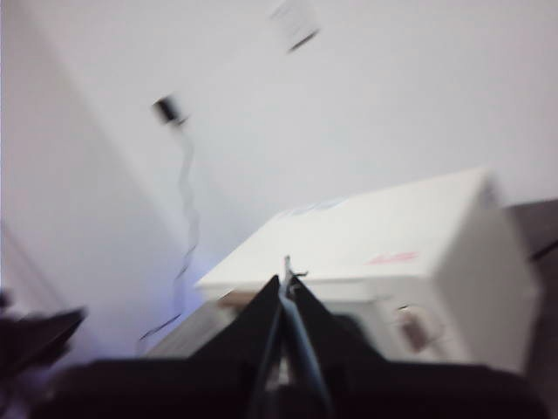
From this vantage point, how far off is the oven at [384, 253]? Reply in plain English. Looking through the camera, the oven at [384, 253] is about 36.7 centimeters away.
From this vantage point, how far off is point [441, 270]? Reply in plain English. Looking through the camera, point [441, 270] is about 31.9 centimeters away.
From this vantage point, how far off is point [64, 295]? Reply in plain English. Looking through the camera, point [64, 295] is about 108.3 centimeters away.
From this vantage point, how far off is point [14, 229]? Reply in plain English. Looking through the camera, point [14, 229] is about 104.1 centimeters away.
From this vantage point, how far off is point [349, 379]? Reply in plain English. Looking through the camera, point [349, 379] is about 5.6 centimeters away.
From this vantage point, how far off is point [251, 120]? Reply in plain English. Looking through the camera, point [251, 120] is about 93.0 centimeters away.
